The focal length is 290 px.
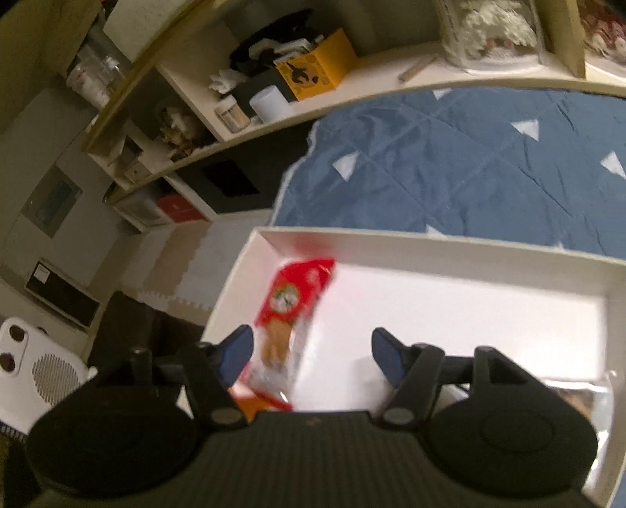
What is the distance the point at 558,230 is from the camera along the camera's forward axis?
0.17 metres

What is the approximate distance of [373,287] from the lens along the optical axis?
23.3cm

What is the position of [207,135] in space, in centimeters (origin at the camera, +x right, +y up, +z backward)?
(-25.6, 32.1, -62.7)

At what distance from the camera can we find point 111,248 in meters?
1.60

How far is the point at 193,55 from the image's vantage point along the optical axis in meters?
0.47

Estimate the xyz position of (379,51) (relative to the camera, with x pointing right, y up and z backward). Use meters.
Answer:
(0.147, 0.470, -0.497)

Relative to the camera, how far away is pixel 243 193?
2.625ft

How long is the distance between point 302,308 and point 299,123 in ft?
1.34

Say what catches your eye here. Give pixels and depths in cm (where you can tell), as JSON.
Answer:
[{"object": "blurred red packet", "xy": [293, 301], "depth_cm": 22.6}, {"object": "white heater", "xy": [35, 371]}, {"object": "tray", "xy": [430, 247], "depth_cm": 18.7}, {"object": "blue quilt", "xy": [449, 164], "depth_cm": 25.1}]

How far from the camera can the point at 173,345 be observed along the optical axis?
50.0cm

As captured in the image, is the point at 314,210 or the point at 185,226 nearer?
the point at 314,210

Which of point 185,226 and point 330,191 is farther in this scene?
point 185,226

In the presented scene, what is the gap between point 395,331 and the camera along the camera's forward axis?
207 mm

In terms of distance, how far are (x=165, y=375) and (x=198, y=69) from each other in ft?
2.12

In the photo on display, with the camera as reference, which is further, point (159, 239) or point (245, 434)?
point (159, 239)

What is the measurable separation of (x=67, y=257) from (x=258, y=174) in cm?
162.9

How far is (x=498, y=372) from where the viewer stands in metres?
0.07

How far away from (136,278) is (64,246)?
92.2cm
